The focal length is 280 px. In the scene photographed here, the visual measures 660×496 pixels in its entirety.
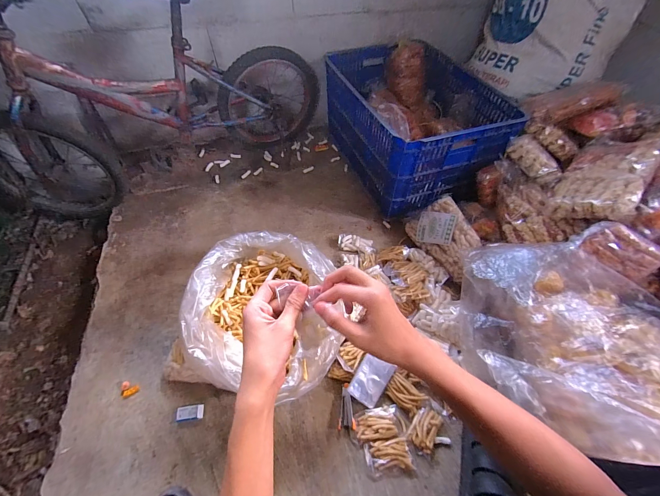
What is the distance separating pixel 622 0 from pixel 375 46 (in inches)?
27.23

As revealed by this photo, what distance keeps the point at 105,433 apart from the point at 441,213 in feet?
3.17

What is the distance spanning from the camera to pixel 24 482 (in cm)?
60.1

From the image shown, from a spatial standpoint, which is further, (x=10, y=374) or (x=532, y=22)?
(x=532, y=22)

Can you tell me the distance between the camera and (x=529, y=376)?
473 mm

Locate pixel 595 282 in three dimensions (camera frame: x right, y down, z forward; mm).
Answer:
(560, 72, 599)

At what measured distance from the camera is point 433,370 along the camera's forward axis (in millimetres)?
323

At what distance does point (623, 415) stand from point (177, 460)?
788 mm

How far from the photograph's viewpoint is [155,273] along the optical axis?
0.82 meters

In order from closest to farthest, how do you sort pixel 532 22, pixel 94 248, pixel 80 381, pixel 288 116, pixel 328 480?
pixel 328 480
pixel 80 381
pixel 532 22
pixel 94 248
pixel 288 116

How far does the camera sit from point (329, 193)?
1.04 metres

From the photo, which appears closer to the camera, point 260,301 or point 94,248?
point 260,301

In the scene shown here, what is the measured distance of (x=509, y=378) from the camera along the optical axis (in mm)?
495

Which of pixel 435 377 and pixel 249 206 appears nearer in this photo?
pixel 435 377

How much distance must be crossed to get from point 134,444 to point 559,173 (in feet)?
3.90

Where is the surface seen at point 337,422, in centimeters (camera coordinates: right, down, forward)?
(1.6, 38.7, 63.1)

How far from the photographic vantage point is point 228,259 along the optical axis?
0.68 meters

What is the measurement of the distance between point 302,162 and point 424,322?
2.491 ft

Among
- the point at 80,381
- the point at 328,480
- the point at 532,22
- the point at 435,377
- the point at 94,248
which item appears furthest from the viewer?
the point at 94,248

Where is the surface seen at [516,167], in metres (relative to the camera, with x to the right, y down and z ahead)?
(0.539, -0.233, 0.818)

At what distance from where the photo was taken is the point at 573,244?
62.6 centimetres

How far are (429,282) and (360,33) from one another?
908 millimetres

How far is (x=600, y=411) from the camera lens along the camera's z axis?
44.9 centimetres
